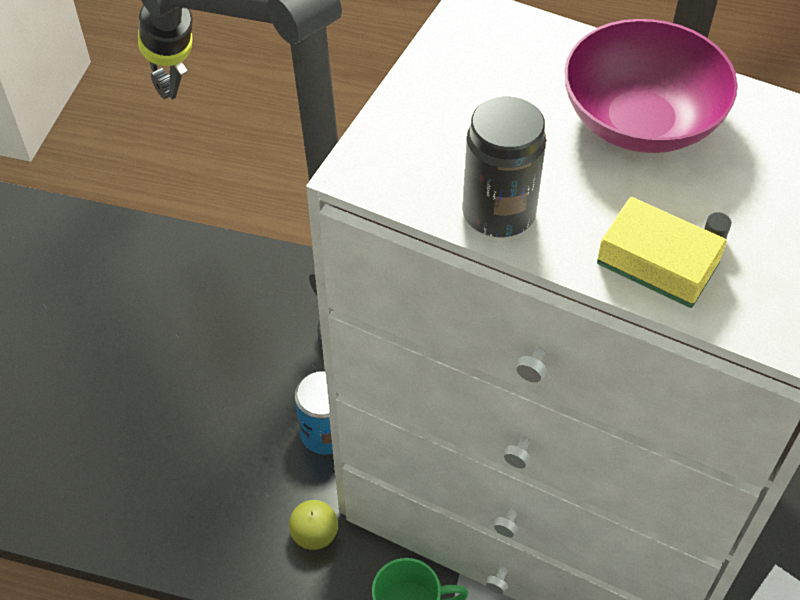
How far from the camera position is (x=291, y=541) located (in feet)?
5.254

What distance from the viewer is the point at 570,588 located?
1435mm

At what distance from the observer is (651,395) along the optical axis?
3.466 ft

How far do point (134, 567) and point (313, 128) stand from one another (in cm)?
63.3

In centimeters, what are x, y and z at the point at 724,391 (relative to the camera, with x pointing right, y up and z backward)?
(27.2, -7.7, -100.2)

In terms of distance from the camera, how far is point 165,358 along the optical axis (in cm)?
177.3

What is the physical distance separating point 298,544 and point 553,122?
71.8 cm

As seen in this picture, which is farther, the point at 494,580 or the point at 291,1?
the point at 494,580

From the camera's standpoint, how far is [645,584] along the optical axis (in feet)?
4.381

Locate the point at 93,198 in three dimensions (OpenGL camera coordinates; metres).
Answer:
(-0.748, 0.248, -2.915)

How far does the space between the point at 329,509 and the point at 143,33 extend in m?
0.687

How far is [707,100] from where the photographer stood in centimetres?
112.1

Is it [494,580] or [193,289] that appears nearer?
[494,580]

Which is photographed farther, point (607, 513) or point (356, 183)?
point (607, 513)

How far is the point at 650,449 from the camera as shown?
1.127 meters

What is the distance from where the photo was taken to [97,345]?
1.787 meters

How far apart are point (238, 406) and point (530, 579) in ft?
1.661
